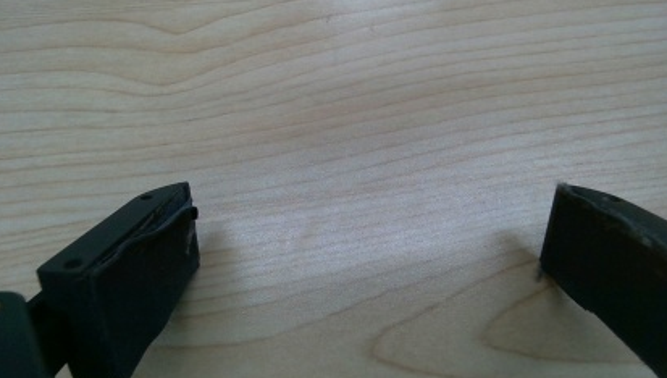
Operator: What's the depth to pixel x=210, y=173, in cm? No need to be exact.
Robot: 11 centimeters
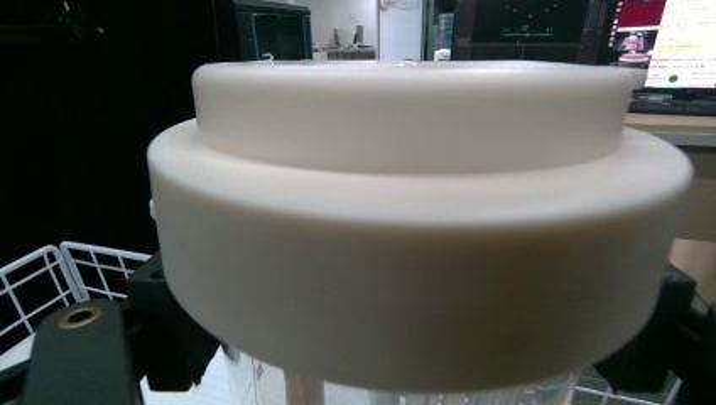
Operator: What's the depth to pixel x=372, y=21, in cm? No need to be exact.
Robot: 403 centimeters
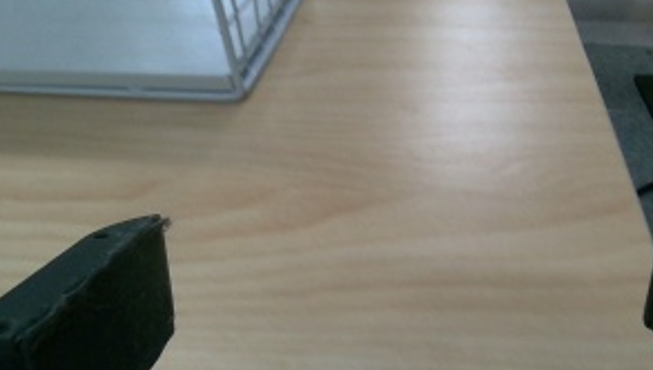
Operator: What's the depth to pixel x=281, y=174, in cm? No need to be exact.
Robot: 22 centimeters
